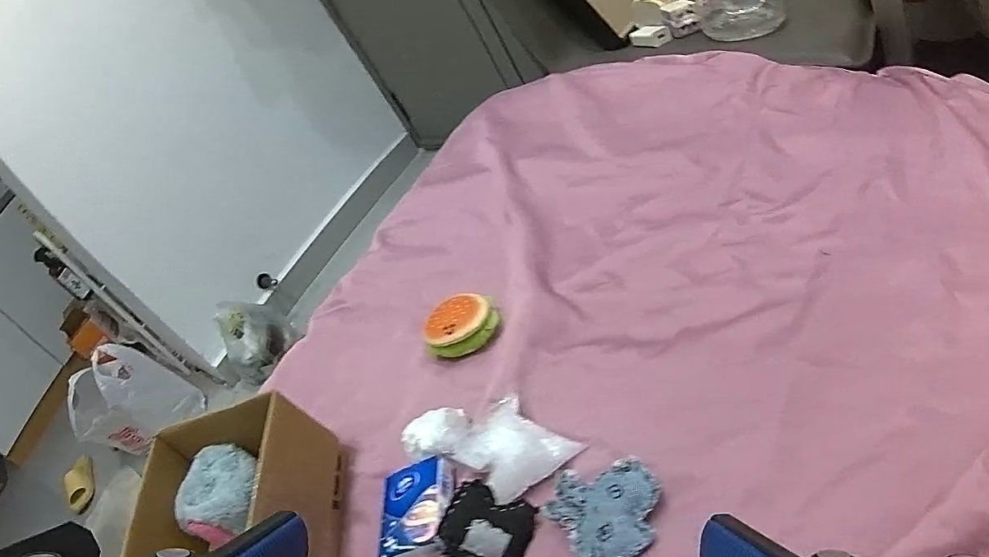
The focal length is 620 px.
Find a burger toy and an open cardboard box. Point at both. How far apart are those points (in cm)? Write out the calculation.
Burger toy: at (463, 325), depth ≈ 46.9 cm
Open cardboard box: at (304, 477), depth ≈ 41.4 cm
Offset in the image plane ≈ 15.5 cm
Depth offset = 46.9 - 41.4 = 5.5 cm
Distance = sqrt(offset in the image plane^2 + depth offset^2) = sqrt(15.5^2 + 5.5^2) = 16.4 cm
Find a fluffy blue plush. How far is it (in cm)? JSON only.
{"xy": [214, 489], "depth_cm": 42.7}
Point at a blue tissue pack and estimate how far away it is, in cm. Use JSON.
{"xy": [413, 512], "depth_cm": 39.1}
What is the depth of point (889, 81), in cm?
43.1
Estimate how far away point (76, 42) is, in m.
0.97
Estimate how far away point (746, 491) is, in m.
0.31
